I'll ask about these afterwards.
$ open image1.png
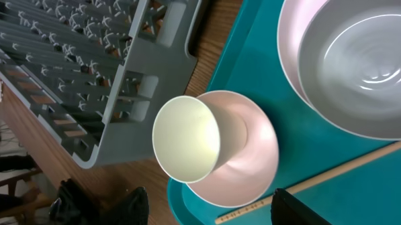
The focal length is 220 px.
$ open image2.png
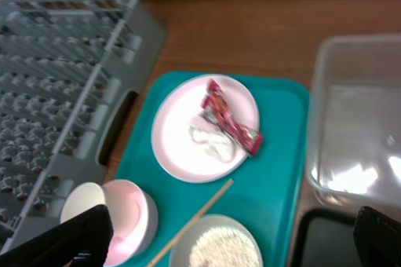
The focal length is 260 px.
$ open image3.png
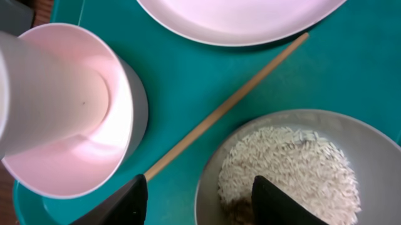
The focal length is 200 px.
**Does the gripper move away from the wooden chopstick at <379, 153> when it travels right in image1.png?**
no

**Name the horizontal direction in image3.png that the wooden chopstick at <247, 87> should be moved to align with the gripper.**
left

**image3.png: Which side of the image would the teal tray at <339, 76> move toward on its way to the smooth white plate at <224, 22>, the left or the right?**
left

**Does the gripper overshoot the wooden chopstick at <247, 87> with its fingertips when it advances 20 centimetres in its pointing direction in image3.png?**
yes

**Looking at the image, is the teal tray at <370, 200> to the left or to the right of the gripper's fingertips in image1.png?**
right

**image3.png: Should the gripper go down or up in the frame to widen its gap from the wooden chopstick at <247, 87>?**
down

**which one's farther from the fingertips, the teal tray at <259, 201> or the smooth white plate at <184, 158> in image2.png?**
the smooth white plate

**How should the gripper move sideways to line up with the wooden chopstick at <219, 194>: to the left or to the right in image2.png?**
left

